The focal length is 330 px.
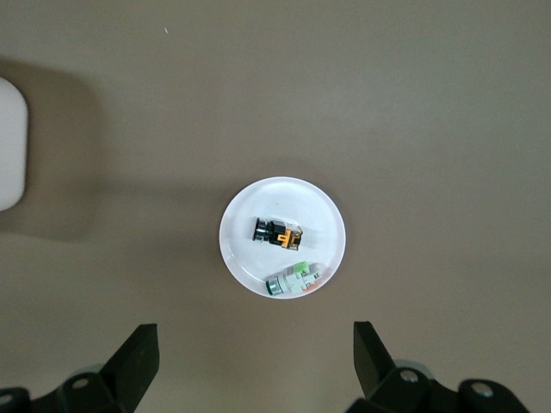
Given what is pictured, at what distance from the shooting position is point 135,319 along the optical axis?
0.54 m

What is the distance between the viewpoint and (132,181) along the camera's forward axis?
0.50 m

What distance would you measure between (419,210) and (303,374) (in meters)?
0.32

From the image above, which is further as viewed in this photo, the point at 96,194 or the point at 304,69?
the point at 96,194

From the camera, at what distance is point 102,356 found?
554mm

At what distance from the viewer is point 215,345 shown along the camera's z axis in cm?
54.1

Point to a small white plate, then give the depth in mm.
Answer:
(319,221), 487 mm

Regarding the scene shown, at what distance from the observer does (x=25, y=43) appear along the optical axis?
47.2 centimetres

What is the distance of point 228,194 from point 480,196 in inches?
14.46

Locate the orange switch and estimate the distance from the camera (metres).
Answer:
(278, 232), 0.464 metres

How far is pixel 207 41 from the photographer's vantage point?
460 mm

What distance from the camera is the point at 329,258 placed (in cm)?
49.2

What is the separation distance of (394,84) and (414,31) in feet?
0.24

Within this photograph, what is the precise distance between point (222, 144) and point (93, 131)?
0.635ft

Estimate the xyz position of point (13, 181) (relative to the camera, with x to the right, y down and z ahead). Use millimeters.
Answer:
(-379, -38, 474)

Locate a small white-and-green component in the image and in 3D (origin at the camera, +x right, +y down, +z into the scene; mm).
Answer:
(293, 280), at (22, 103, 478)

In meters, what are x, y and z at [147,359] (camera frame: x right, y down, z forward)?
(-0.054, 0.064, 0.139)

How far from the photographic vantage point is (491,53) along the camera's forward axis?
1.458 feet

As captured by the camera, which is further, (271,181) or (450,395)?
(271,181)

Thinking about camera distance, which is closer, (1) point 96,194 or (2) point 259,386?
(1) point 96,194
